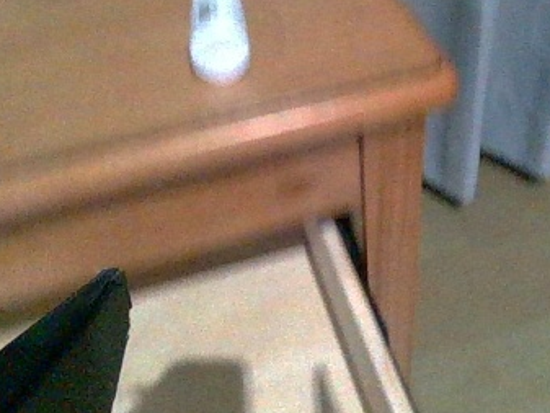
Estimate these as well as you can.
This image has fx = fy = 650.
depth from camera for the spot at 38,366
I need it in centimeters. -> roughly 8.1 cm
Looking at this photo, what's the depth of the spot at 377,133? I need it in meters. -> roughly 0.343 m
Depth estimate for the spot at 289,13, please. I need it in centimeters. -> roughly 37.0 cm
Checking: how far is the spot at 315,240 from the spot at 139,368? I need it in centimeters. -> roughly 14.8 cm
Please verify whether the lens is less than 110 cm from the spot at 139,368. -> yes
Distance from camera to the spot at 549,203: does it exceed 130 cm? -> no
